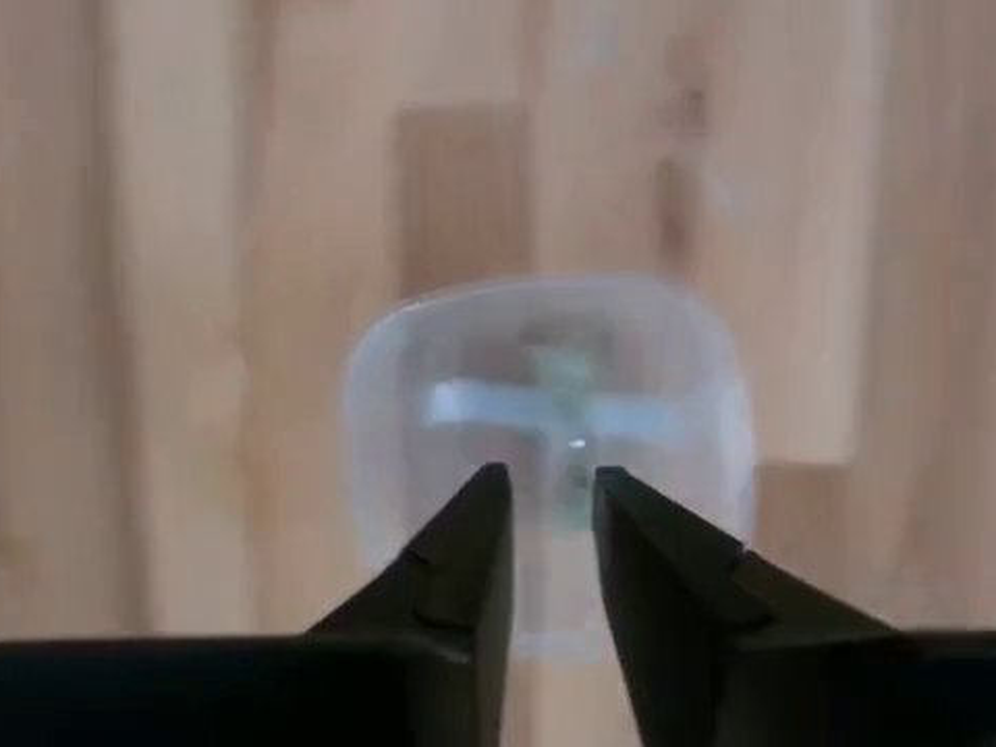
pointing line of jaws within 1 cm of the candy at (552, 391)
nope
How much reach is still needed along the approach axis to get level with the candy at (552, 391)? I need it in centimeters. Tell me briefly.
Approximately 9.3 cm.
